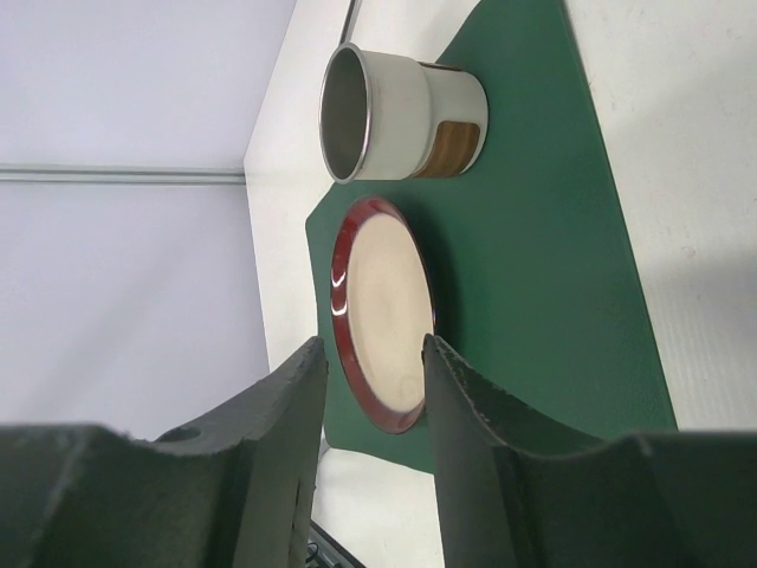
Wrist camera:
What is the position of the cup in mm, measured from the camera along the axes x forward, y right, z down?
(244, 11, -92)
